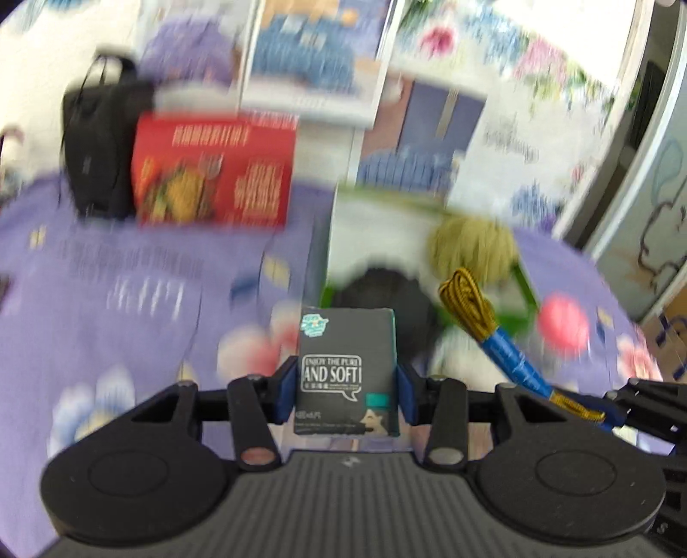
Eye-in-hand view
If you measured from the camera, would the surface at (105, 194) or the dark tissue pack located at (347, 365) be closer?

The dark tissue pack located at (347, 365)

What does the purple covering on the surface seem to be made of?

Fabric, with a flower pattern

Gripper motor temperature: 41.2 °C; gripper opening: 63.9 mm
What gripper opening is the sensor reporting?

63.9 mm

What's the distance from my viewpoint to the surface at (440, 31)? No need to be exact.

37 centimetres

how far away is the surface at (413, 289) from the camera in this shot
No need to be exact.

25 centimetres

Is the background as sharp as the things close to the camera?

No, the background is blurry while the gripper and the item it holds are fairly sharp.

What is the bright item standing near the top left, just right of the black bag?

A red box or packet

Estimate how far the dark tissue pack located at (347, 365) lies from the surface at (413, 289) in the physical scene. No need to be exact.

13 centimetres

